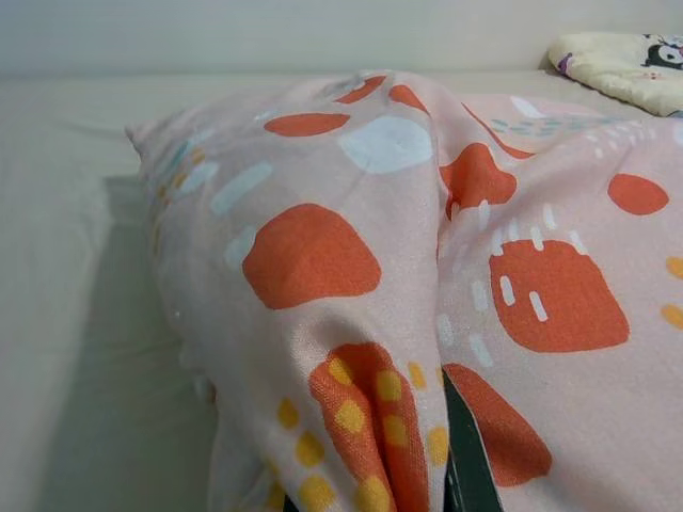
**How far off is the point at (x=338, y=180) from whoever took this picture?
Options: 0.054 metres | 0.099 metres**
0.099 metres

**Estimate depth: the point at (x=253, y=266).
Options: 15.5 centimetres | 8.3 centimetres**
8.3 centimetres

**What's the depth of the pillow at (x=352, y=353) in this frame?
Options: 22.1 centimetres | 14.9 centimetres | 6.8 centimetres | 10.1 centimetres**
6.8 centimetres

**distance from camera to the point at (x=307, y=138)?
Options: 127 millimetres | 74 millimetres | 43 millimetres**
127 millimetres

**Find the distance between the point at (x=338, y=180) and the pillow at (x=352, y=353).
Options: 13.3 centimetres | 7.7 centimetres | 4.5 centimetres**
4.5 centimetres

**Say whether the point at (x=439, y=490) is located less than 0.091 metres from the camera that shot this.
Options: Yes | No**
Yes

